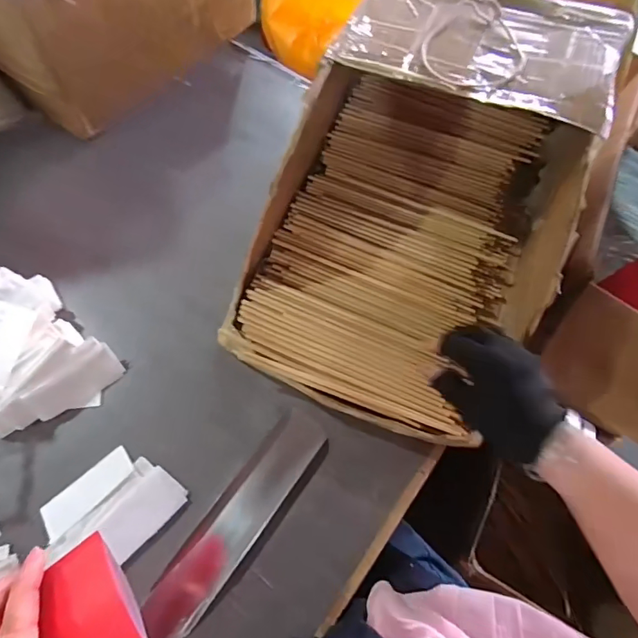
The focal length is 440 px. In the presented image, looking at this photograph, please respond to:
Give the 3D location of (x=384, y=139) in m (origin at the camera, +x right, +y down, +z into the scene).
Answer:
(0.091, -0.250, 0.606)

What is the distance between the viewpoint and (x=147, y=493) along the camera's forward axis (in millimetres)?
461

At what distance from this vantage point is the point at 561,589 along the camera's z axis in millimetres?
918

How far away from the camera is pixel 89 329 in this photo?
1.794ft

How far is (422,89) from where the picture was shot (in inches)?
23.48

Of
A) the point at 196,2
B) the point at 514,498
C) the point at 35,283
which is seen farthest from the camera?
the point at 514,498

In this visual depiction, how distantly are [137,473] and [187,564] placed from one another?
0.102 m

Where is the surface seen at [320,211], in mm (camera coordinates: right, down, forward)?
(2, -140, 567)

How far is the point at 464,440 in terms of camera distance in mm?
464

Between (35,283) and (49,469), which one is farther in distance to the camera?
(35,283)

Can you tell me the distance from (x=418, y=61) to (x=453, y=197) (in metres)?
0.193

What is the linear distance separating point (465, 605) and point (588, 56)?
53.8 cm

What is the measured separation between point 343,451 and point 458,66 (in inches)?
16.71

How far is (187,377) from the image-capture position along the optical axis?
526 millimetres

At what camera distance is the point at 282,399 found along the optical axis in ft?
1.701

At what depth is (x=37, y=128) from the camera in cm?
65.9

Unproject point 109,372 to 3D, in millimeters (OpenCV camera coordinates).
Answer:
(-240, 61, 509)

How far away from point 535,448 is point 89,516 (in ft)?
1.369

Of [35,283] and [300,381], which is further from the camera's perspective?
[35,283]

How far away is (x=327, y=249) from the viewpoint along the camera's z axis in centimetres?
55.7

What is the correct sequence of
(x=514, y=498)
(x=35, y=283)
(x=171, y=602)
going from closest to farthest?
1. (x=171, y=602)
2. (x=35, y=283)
3. (x=514, y=498)

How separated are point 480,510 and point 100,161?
2.714 feet
